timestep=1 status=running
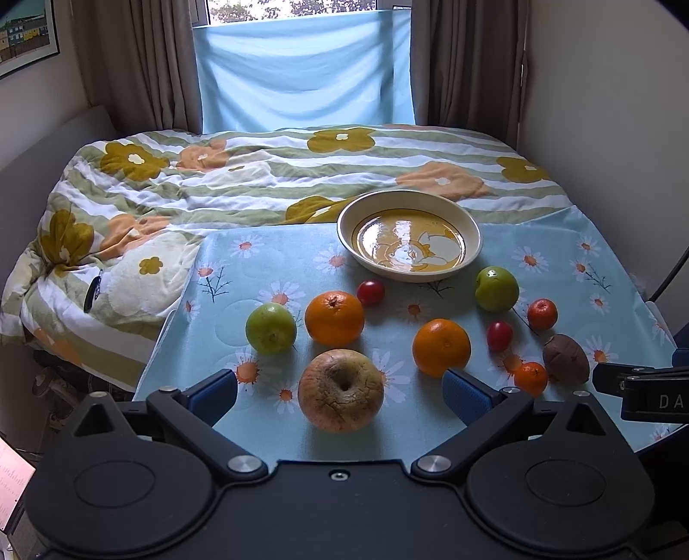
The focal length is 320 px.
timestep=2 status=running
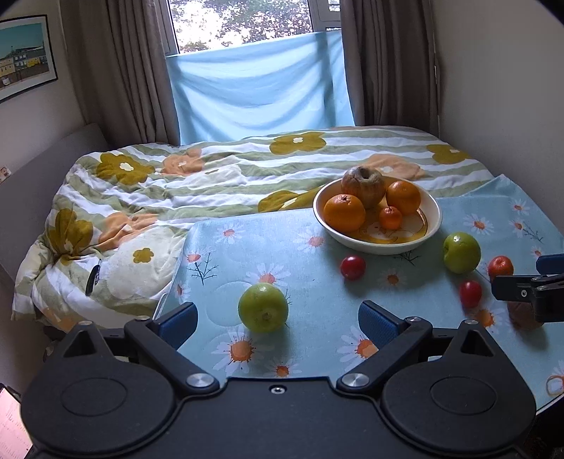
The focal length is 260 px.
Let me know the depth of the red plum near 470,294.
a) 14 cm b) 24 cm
b
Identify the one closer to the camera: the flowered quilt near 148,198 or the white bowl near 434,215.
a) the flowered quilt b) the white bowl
b
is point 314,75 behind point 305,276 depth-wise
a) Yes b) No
a
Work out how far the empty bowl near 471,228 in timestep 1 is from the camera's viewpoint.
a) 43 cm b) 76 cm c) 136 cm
a
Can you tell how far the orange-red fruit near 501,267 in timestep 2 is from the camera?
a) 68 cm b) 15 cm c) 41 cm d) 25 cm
d
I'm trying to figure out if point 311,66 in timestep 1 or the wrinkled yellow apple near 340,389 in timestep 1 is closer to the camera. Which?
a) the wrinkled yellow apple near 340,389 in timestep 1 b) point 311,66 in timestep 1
a
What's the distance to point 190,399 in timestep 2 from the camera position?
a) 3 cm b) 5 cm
b
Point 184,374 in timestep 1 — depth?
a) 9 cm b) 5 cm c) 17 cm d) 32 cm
d
